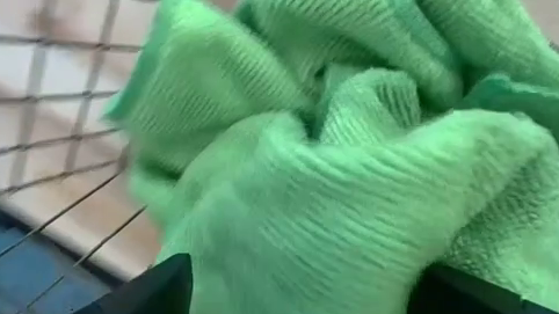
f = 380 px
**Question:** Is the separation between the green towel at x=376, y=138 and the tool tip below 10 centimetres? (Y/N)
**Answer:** Y

